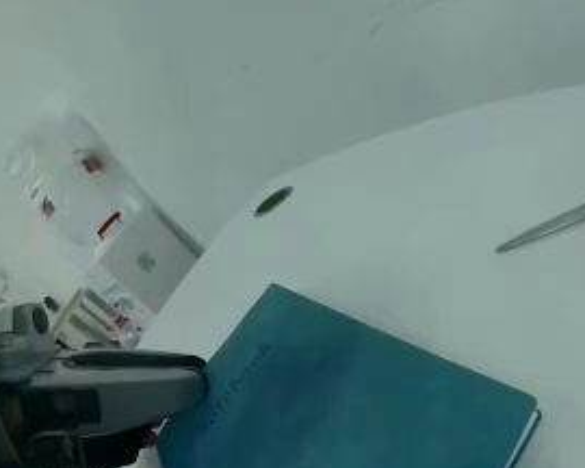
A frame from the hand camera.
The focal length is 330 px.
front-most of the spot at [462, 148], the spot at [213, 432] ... the spot at [213, 432]
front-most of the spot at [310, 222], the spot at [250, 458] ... the spot at [250, 458]
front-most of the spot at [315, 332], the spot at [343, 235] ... the spot at [315, 332]
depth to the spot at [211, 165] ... 105.0 centimetres
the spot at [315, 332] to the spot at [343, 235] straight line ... 13.6 centimetres
